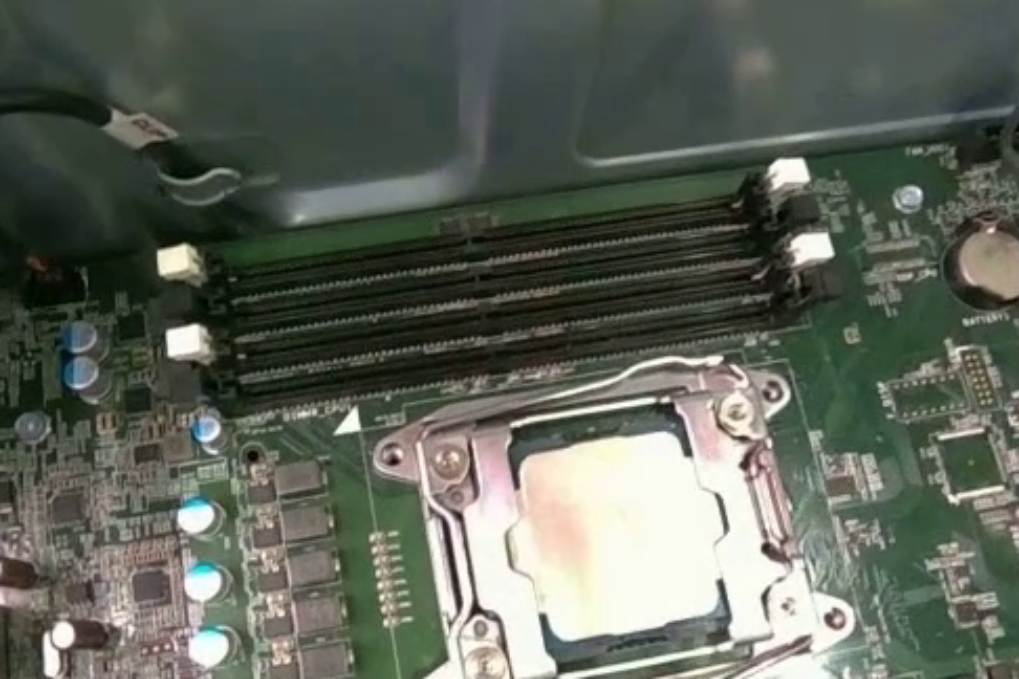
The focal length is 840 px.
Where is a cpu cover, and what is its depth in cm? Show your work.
Location: (451, 529)
Endpoints: (435, 579), (787, 501)
Span in pixels = √((787 - 435)² + (579 - 501)²) = 361 px
Real span ≈ 8.3 cm
Depth = focal length · real span / span in pixels = 840 · 8.3 / 361 = 19.3 cm
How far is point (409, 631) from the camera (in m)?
0.19
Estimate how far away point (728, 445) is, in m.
0.20
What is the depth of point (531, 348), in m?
0.20
